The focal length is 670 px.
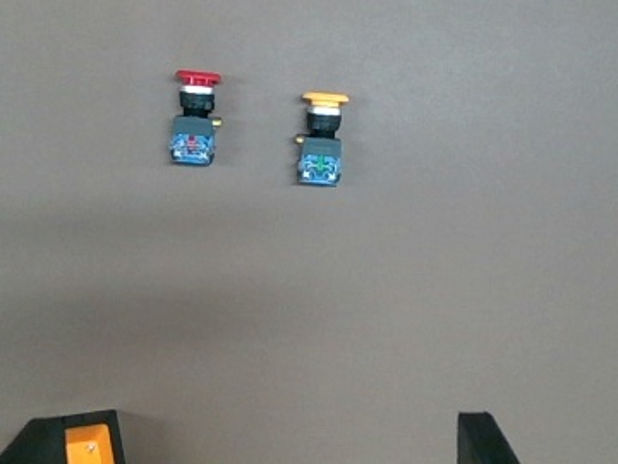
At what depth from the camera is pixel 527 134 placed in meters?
0.580

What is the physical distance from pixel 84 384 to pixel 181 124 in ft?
0.822

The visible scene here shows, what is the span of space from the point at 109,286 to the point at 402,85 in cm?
31.2

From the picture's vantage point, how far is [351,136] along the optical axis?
576mm

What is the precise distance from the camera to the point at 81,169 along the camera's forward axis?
574 millimetres

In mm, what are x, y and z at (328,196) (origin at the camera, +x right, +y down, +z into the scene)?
(17, -32, 584)

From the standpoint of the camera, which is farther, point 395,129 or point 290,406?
point 290,406

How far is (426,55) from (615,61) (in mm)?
167

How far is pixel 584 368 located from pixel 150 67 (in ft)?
1.551

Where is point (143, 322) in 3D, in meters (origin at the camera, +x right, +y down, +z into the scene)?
(-0.147, 0.079, 0.596)

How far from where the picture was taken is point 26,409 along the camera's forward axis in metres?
0.605

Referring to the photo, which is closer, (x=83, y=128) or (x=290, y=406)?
(x=83, y=128)

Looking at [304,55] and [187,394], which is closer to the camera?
[304,55]

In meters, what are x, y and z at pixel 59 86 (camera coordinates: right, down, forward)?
(-0.215, -0.125, 0.562)

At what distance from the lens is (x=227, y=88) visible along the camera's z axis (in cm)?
56.6

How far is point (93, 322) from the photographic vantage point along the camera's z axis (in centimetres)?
59.4

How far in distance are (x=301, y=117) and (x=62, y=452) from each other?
448 millimetres

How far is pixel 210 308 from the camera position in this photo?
0.596 meters

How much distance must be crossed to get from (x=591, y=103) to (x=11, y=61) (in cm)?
50.6

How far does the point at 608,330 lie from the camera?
0.610 meters

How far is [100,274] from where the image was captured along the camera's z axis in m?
0.588
